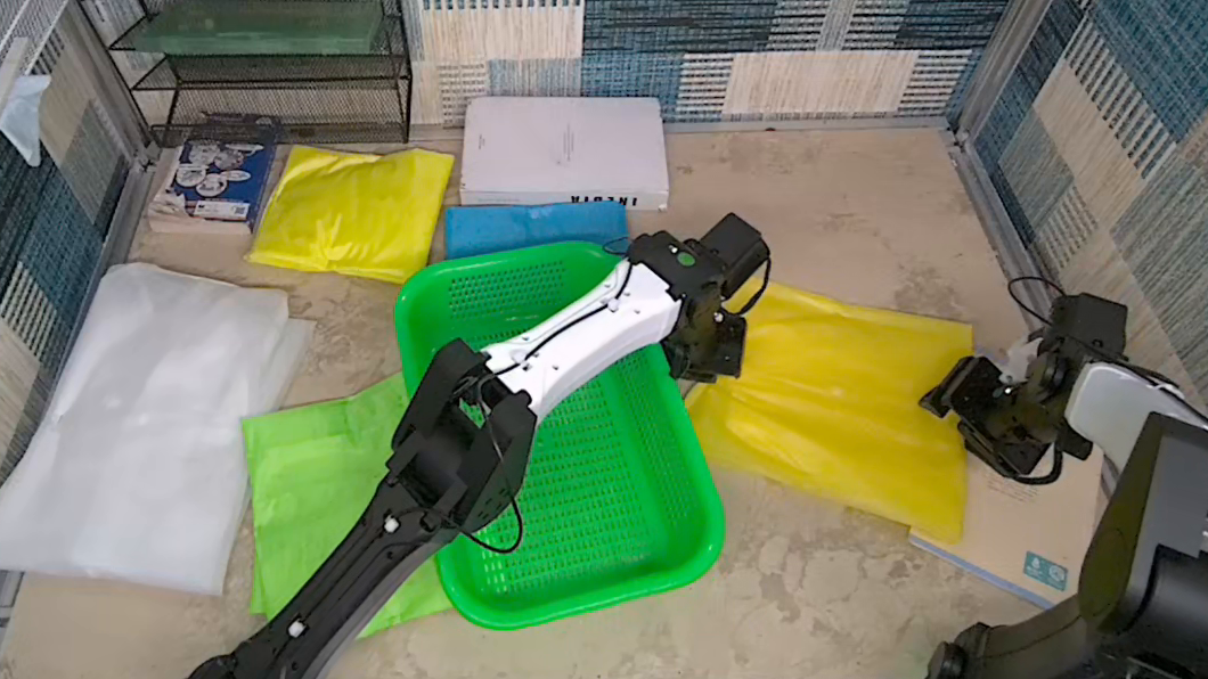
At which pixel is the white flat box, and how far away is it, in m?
(515, 149), 1.161 m
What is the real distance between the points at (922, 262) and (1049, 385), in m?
0.414
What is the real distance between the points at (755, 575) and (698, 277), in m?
0.329
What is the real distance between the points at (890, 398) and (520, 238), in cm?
46.0
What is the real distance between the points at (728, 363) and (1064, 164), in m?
0.529
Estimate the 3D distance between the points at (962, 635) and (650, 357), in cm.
34.9
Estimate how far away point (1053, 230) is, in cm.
108.3
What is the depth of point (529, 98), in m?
1.224
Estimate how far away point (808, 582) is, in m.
0.851
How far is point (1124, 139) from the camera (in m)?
0.956
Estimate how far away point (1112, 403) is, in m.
0.609
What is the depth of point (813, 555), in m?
0.858
